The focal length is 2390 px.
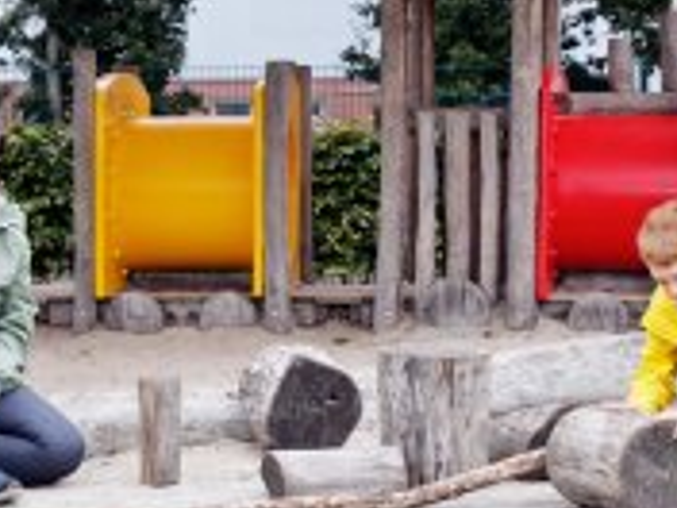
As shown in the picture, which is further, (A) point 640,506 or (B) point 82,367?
(B) point 82,367

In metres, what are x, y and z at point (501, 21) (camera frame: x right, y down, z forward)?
(1.85, -2.63, 27.07)

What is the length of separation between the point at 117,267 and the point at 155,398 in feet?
13.6

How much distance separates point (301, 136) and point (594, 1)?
18125mm

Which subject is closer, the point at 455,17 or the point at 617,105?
the point at 617,105

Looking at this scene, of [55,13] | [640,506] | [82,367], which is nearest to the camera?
[640,506]

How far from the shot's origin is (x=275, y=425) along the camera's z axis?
24.1 feet

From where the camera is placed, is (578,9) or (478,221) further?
(578,9)

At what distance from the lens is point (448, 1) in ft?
88.7

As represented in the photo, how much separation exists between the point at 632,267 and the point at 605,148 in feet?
1.79

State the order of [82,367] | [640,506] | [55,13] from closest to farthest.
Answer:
[640,506], [82,367], [55,13]

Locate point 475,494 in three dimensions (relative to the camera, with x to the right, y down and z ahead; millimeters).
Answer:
(368, 649, 6481)

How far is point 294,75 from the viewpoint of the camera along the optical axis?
1076 cm

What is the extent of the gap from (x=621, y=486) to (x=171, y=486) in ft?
4.92

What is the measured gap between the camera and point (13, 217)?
22.1ft

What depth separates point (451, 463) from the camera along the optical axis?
6.35m

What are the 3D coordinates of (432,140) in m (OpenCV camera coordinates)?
(0.43, -0.51, 10.82)

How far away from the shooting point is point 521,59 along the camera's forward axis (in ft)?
34.8

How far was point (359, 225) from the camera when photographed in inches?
597

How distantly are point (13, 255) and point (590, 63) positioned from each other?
23.8 meters

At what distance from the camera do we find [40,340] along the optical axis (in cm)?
1058

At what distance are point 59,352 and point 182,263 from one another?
3.14 ft

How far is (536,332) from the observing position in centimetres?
1058
